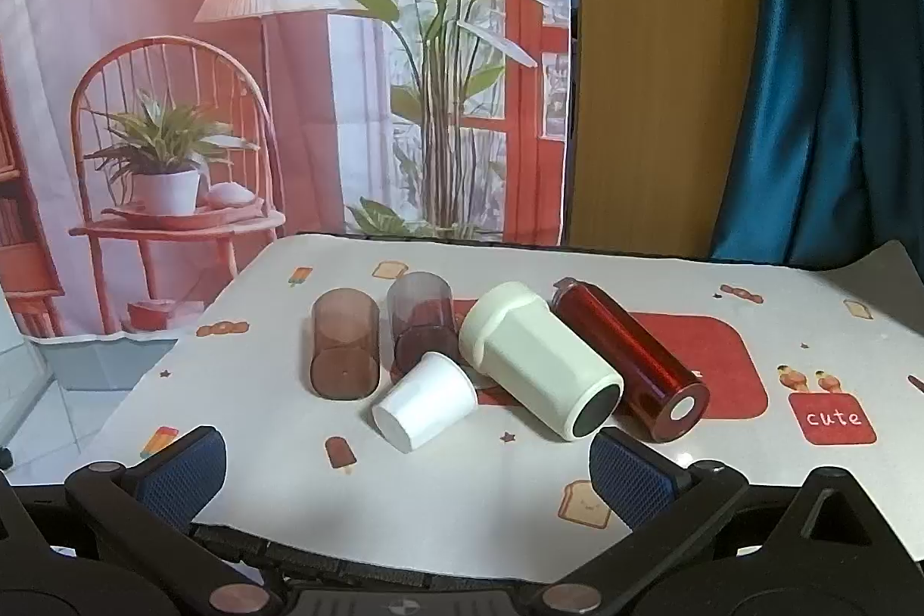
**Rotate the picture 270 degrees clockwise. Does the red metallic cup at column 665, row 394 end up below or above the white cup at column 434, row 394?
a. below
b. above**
b

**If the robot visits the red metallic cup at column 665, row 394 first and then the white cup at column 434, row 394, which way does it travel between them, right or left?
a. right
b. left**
b

